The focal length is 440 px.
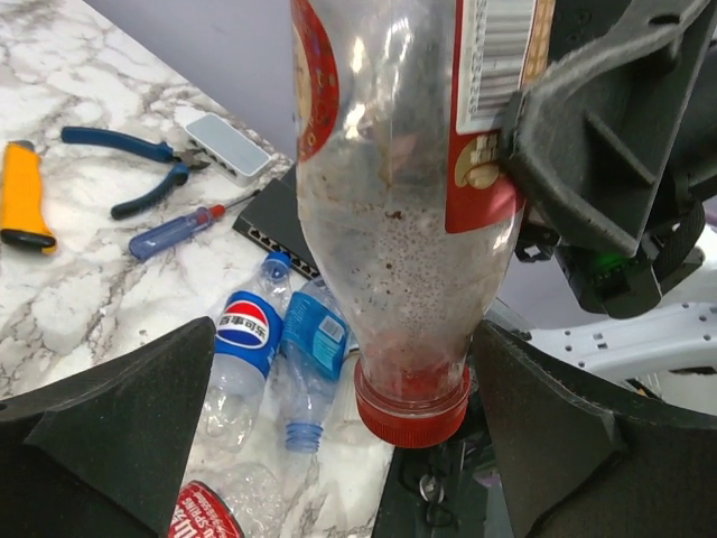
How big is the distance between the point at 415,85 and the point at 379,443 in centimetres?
43.4

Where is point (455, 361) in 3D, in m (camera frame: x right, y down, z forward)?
(0.028, 0.026, 0.130)

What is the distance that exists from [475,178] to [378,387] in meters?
0.075

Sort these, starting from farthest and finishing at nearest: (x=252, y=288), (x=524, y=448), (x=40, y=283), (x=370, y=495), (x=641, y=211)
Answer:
(x=252, y=288) > (x=370, y=495) > (x=40, y=283) > (x=641, y=211) > (x=524, y=448)

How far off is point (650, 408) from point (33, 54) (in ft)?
2.208

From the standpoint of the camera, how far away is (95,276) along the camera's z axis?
1.297ft

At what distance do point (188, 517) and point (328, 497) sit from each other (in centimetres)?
14.6

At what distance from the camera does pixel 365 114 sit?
0.087 m

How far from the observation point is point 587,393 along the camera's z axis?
0.083 m

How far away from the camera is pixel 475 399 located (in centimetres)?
43.6

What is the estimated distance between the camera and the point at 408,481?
44.6 centimetres

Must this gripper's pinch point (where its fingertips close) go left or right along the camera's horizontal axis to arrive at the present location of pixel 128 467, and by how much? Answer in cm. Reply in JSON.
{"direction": "left", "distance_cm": 4.5}

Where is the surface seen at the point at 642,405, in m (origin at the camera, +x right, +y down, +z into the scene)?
(0.050, 0.023, 0.077)

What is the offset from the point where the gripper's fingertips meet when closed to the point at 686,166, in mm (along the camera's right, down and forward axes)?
(158, -69, 53)

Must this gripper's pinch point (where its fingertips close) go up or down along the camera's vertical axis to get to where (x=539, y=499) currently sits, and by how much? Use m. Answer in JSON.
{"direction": "down", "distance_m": 0.030}

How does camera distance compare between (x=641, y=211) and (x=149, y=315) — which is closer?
(x=641, y=211)

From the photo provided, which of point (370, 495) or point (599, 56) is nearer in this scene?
point (599, 56)

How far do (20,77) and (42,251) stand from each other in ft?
0.801

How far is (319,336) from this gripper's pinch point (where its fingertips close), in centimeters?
31.9

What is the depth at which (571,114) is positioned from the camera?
0.102 meters

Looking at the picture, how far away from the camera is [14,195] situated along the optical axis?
14.83 inches

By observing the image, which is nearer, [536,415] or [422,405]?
[536,415]

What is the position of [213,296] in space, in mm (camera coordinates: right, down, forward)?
(-154, 23, 453)

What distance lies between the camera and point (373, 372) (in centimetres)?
13.5

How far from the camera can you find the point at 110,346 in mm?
367

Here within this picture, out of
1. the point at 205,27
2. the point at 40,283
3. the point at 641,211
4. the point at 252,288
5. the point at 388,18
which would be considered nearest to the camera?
the point at 388,18

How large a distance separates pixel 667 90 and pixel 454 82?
94mm
